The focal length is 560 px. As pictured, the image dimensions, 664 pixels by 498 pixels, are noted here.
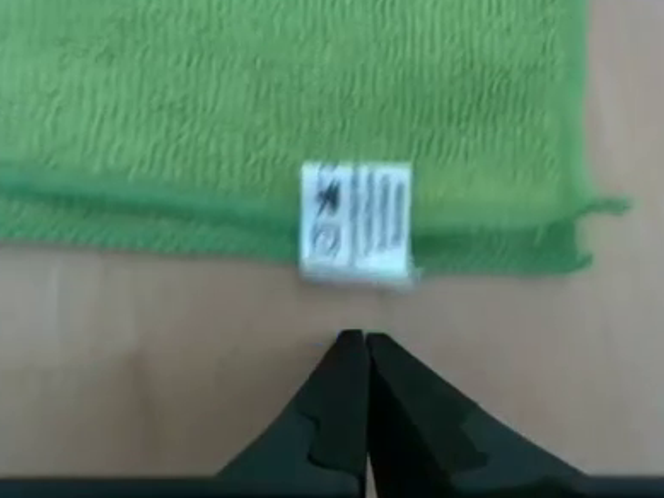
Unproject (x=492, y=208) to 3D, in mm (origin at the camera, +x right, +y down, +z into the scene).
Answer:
(29, -7, 101)

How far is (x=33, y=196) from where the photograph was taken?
93 millimetres

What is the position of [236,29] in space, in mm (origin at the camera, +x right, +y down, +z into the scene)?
(-17, -39, 100)

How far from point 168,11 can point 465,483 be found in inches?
3.56

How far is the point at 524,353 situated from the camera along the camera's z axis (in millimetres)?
100

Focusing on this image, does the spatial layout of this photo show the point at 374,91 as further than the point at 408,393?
Yes

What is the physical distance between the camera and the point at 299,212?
0.318 ft

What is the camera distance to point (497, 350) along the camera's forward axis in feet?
0.327

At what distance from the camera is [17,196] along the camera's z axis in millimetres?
93

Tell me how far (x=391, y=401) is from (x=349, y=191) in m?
0.037

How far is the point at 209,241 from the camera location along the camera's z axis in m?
0.096

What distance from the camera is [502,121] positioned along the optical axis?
0.339 feet

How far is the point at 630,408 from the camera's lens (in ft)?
0.331

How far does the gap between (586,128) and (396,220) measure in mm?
42

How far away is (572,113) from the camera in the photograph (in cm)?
10.5

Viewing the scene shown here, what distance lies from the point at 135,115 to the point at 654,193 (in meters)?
0.098

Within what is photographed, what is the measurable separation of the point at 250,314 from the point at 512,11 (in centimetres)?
7.5

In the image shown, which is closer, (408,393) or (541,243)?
(408,393)

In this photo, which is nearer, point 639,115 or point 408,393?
point 408,393

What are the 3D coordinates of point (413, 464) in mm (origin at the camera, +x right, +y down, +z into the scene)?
(10, 27, 69)
